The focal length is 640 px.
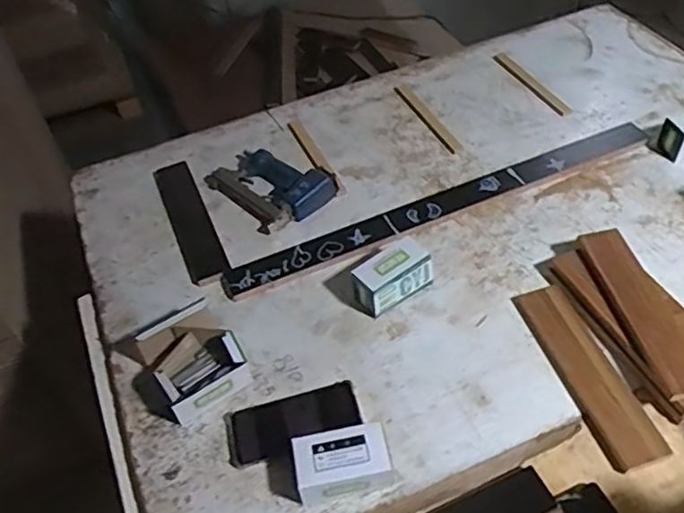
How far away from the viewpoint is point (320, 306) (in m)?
0.930

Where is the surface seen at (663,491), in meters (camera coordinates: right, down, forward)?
(0.370, 0.269, 0.731)

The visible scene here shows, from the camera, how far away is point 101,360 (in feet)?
3.032

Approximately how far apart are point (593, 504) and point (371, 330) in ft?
1.150

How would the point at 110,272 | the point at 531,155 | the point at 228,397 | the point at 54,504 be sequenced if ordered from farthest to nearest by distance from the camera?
the point at 54,504 → the point at 531,155 → the point at 110,272 → the point at 228,397

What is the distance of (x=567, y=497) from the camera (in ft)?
2.374

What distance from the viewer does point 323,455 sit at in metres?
0.733

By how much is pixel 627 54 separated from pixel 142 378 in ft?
3.735

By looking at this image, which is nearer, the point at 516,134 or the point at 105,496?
the point at 516,134

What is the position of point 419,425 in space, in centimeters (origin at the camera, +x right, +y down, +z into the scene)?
(9.7, 21.4, 80.4)

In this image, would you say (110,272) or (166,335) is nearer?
(166,335)

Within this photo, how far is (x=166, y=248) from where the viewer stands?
3.370 feet

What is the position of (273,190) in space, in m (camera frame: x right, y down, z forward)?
(-0.119, -0.115, 1.107)

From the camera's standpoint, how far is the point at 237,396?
2.766 feet

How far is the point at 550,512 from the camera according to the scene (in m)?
0.711

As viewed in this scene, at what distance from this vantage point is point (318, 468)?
72.4cm

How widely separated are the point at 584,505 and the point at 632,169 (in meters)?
0.608

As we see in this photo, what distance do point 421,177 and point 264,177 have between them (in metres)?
0.276

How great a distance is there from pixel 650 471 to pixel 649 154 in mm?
594

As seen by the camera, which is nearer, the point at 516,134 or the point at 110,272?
the point at 110,272

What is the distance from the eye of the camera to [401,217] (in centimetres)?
103.8

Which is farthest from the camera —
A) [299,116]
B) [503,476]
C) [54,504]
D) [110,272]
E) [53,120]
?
[53,120]

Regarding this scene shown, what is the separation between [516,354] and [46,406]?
1026 millimetres
